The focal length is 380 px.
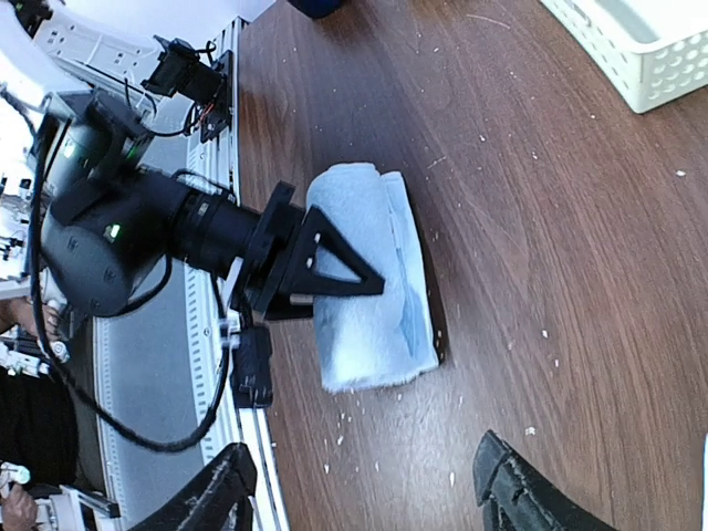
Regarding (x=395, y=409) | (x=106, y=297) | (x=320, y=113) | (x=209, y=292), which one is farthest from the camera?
(x=209, y=292)

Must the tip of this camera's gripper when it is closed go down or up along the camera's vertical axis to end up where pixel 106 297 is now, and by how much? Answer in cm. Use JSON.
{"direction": "up", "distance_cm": 3.6}

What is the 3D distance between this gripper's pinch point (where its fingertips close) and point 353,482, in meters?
0.23

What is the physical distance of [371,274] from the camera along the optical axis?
267 mm

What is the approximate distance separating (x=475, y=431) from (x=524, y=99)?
26.1cm

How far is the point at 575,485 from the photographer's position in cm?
19.0

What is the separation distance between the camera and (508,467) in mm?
75

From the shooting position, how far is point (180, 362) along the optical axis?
453mm

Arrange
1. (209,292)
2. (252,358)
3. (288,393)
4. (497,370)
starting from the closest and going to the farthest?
(252,358) → (497,370) → (288,393) → (209,292)

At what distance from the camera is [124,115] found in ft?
0.67

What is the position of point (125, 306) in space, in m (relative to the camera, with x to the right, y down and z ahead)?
(-0.133, 0.025, 0.184)

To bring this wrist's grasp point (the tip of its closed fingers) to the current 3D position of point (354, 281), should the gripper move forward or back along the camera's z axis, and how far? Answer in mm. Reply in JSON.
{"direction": "forward", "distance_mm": 170}

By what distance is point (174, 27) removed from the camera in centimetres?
62.5

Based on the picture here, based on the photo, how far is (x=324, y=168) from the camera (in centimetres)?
37.6

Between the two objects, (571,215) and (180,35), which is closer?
(571,215)

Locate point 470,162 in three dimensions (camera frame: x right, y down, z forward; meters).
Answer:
(0.089, -0.081, 0.285)

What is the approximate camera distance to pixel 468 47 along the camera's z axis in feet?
1.01

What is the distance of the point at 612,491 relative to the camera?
174mm

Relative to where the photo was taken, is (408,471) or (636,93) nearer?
(636,93)

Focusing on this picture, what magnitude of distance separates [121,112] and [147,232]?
94 millimetres

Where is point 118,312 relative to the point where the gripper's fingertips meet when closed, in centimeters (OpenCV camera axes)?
(-13.5, -2.7, 8.6)

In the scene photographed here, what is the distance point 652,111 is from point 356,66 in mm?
306

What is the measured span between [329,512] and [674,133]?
1.376 ft

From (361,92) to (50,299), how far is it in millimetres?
1041

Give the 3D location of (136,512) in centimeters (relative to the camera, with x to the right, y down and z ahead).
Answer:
(-39.3, 44.0, 47.7)

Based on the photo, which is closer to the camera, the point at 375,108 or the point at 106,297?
the point at 106,297

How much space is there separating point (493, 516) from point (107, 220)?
21.0 centimetres
